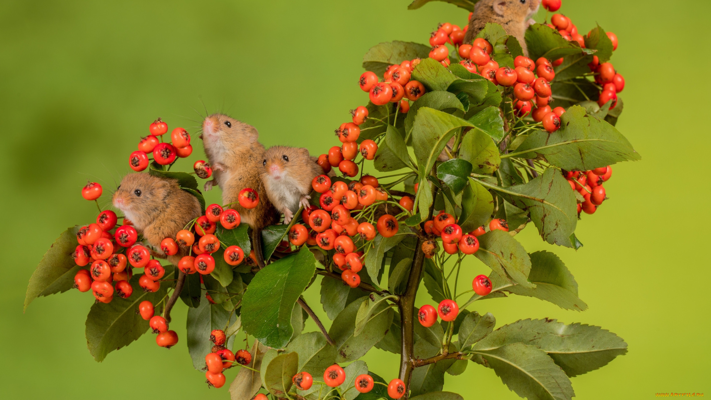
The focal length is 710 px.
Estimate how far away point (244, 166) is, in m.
0.252
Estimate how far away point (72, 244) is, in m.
0.235
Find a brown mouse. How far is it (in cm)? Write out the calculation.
Location: (238, 169)
Edges: (218, 114), (261, 262)
Span in the image = √((261 − 218)² + (262 − 114)²) = 154 px
True span ≈ 5.5 cm
Depth = focal length × true span ÷ span in the image = 710 × 5.5 ÷ 154 = 25.4 cm
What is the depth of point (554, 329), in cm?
25.5
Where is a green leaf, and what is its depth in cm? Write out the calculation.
Location: (561, 342)
Edges: (478, 342), (626, 351)
Span in the image = √((626 − 478)² + (351 − 342)²) = 148 px
True span ≈ 5.3 cm
Depth = focal length × true span ÷ span in the image = 710 × 5.3 ÷ 148 = 25.4 cm
